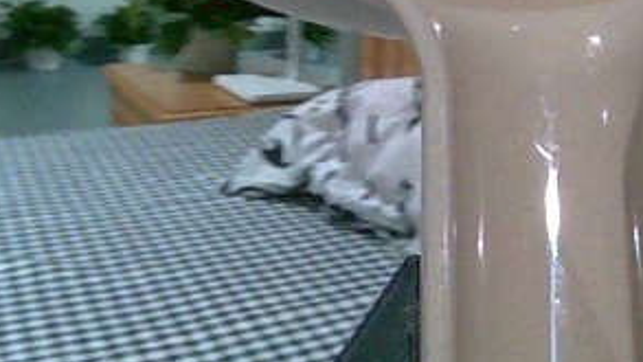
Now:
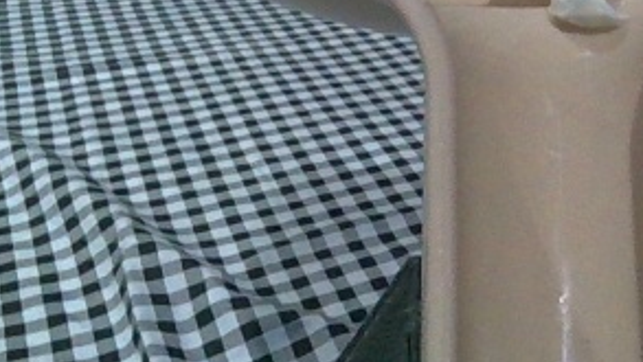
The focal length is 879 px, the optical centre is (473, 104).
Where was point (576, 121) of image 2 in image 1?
moved
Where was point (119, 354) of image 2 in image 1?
out of view
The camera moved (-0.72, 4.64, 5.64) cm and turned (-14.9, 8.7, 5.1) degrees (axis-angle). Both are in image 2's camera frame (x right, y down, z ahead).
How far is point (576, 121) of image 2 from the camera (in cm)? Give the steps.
Same point in image 1: it moved, so can't triangulate
Depth ≈ 10.2 cm
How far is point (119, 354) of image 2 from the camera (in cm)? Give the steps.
Same point in image 1: out of view, so can't triangulate
Depth ≈ 47.5 cm
